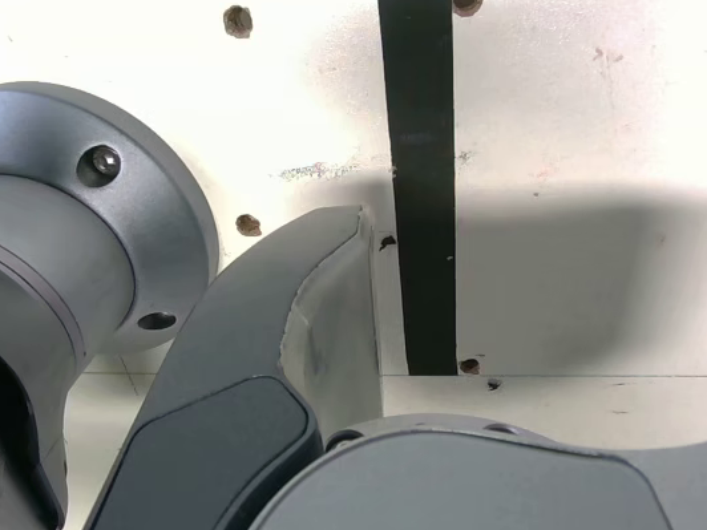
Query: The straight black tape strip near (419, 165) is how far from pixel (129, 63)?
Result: ~9.5 cm
